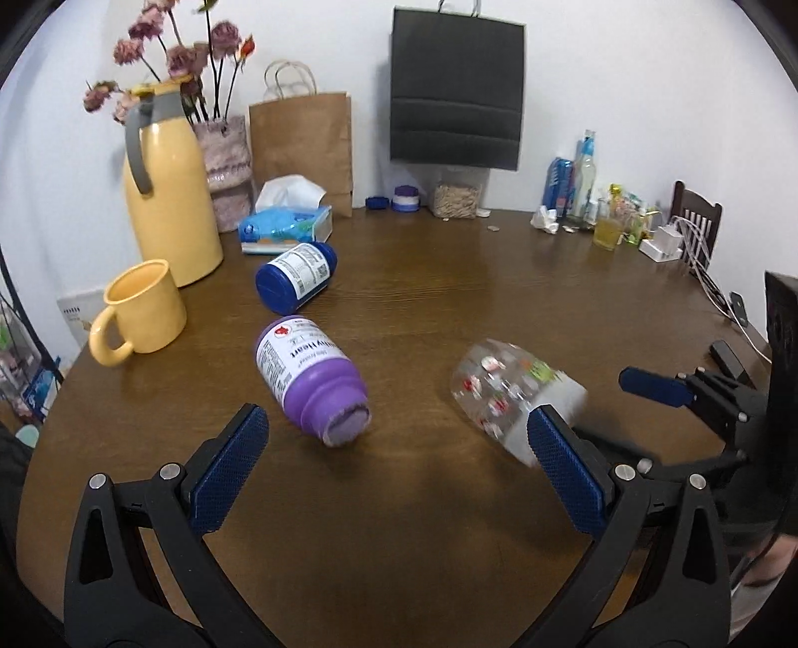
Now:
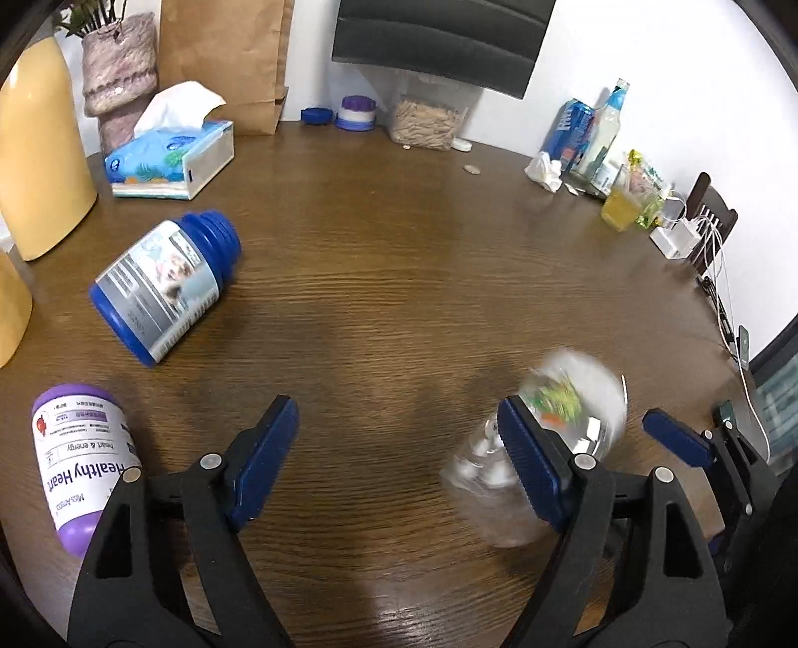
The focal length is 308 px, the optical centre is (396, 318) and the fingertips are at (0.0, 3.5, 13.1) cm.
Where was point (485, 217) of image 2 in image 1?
[507, 261]
